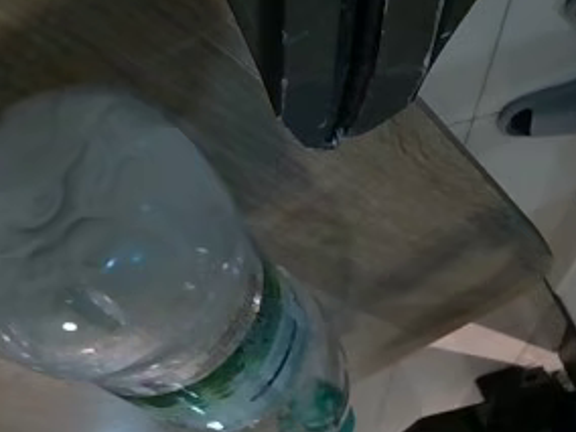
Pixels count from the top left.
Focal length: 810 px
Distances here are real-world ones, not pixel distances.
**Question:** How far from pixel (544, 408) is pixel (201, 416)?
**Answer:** 0.188 meters

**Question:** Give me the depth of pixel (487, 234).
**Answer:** 0.283 meters

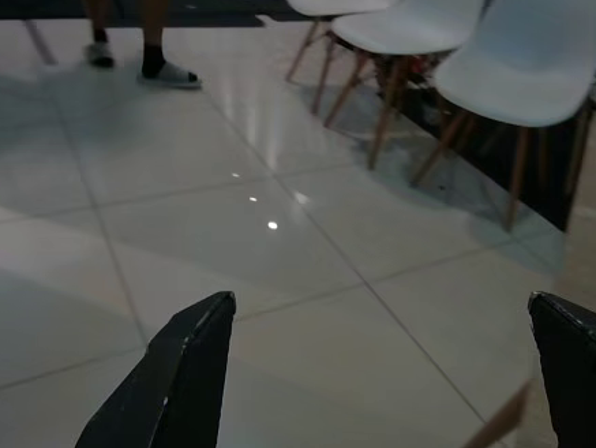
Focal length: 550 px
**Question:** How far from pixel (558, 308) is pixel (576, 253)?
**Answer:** 0.323 meters

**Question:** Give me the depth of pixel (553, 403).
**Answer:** 0.095 meters

